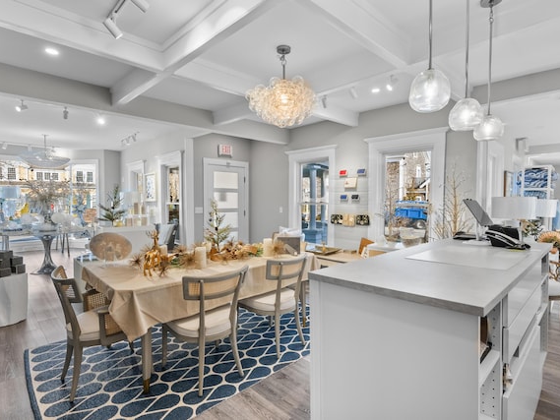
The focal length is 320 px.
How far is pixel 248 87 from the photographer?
11.3 ft

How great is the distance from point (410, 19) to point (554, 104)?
121 inches

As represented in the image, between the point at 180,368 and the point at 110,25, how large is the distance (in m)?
2.48

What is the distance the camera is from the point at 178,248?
284 cm

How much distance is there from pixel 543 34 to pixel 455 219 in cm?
190

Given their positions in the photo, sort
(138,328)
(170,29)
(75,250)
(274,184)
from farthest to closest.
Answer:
(75,250) > (274,184) > (170,29) > (138,328)

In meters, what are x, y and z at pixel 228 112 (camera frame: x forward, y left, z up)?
(4.50, 0.72, 1.37)

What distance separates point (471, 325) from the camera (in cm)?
95

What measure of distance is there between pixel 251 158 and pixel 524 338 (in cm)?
567

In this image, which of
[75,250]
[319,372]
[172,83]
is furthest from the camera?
[75,250]

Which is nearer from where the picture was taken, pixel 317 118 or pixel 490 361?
pixel 490 361

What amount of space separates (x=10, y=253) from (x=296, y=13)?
3658 millimetres

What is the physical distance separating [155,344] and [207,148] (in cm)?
392

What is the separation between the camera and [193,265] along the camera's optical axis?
269cm

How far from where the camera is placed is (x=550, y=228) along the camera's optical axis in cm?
642

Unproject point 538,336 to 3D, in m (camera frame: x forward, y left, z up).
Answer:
(1.85, -1.55, -0.76)

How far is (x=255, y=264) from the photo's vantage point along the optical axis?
9.40 feet

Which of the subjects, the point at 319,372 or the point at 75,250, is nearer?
the point at 319,372

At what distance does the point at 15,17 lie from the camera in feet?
6.89

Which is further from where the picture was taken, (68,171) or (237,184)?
(68,171)

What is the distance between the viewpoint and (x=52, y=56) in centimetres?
296

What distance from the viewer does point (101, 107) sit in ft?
12.1

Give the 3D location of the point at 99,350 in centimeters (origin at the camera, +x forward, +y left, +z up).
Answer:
(282, 156, -122)
